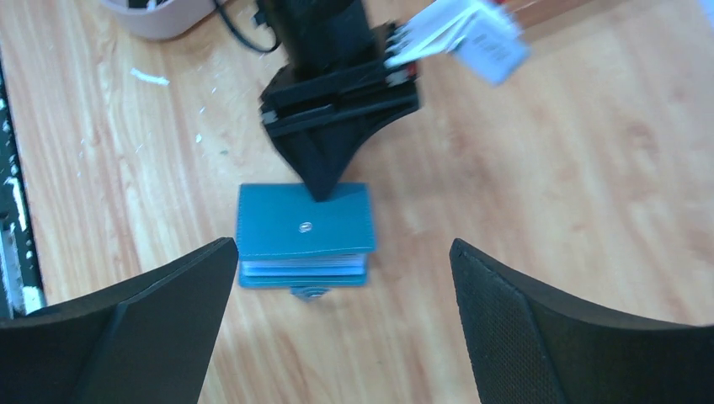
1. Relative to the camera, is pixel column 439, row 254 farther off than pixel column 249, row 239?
yes
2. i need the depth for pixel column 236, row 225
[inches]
Somewhere near 11.8 inches.
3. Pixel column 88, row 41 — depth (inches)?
Depth: 12.4 inches.
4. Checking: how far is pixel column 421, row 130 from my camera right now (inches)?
Roughly 13.3 inches.
